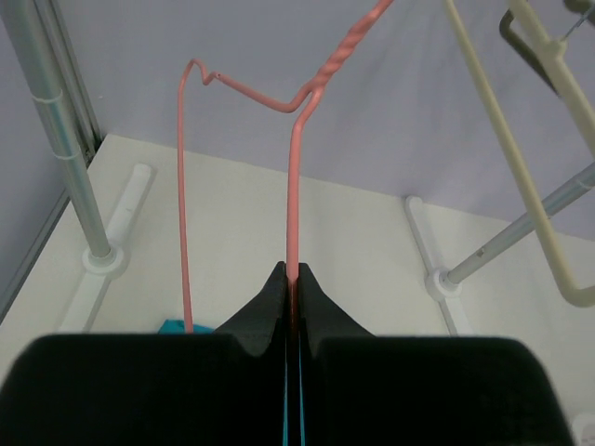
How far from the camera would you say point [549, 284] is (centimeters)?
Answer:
roughly 71.3cm
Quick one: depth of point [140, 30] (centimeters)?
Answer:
roughly 49.5cm
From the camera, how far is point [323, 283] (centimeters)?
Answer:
roughly 60.6cm
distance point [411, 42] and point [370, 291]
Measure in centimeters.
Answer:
roughly 38.3cm
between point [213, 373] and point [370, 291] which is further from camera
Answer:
point [370, 291]
